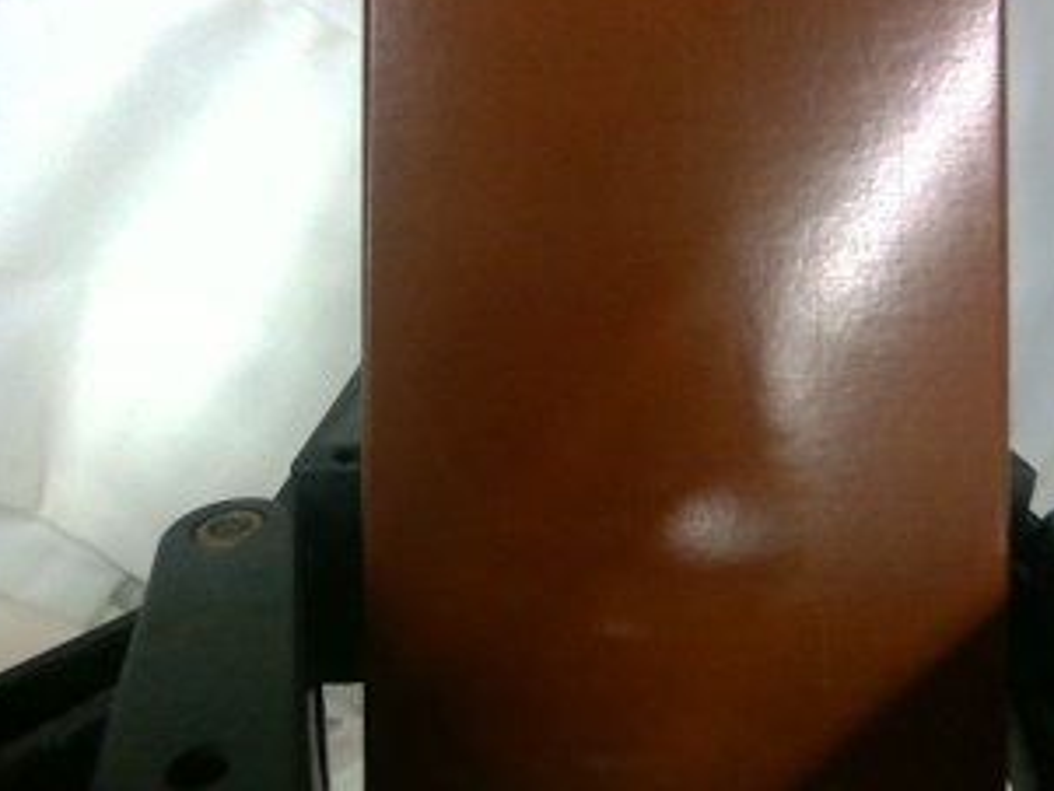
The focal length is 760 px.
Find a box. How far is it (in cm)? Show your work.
Position in the image: (684, 355)
Opposite edges: (365, 371), (1006, 371)
Span in pixels = 1006 − 365 = 641 px
Actual span ≈ 5.8 cm
Depth = focal length × actual span / span in pixels = 760 × 5.8 / 641 = 6.9 cm
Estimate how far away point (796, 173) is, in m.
0.07
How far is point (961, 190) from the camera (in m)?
0.07
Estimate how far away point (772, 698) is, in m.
0.07
